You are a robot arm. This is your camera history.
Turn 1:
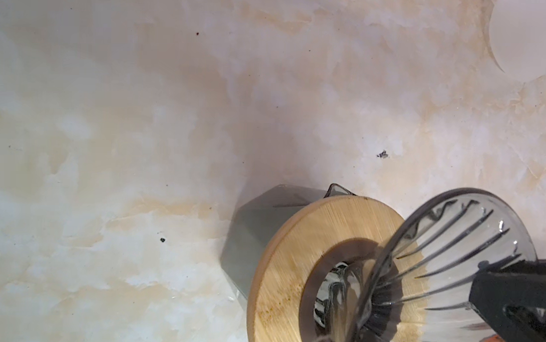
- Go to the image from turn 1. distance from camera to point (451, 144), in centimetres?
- about 32.6 cm
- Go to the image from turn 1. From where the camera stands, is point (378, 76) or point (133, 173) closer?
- point (133, 173)
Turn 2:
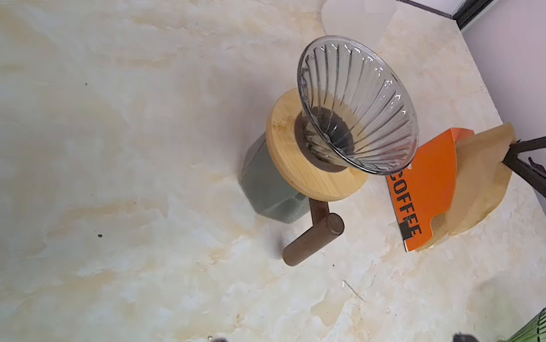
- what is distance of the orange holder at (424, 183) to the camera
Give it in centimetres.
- about 39.0 cm
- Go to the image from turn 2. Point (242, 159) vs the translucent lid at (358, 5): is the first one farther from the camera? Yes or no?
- no
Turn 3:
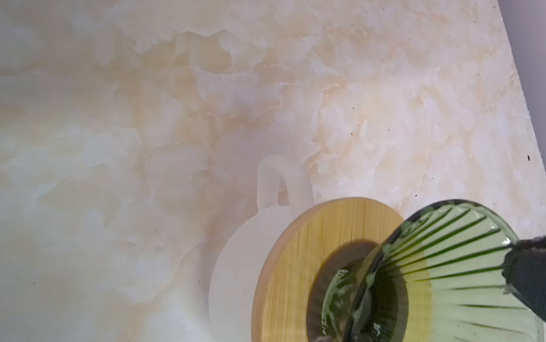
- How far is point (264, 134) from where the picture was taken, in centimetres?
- about 25.3 cm
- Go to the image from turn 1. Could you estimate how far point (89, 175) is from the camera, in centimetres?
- about 22.6 cm
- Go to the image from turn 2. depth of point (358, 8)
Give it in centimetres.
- about 45.1 cm
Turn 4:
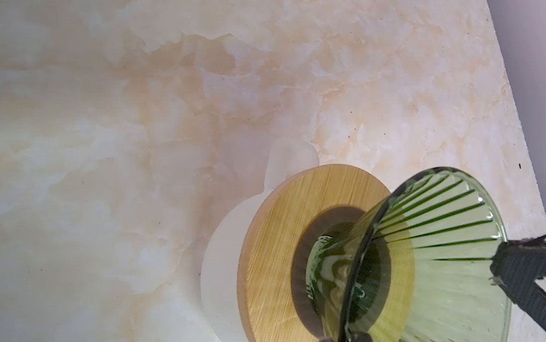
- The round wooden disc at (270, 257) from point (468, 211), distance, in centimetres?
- about 8.8 cm
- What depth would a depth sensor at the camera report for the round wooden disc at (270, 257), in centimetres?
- about 14.5 cm
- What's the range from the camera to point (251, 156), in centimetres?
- about 25.5 cm
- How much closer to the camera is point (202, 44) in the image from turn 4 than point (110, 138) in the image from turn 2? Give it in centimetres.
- 8.1 cm
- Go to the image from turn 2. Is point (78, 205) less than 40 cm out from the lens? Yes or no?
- yes
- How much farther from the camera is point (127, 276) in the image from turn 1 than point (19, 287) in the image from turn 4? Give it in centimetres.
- 3.4 cm
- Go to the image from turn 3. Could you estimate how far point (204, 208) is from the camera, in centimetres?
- about 23.1 cm
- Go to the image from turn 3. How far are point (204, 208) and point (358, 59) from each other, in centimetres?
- about 18.4 cm
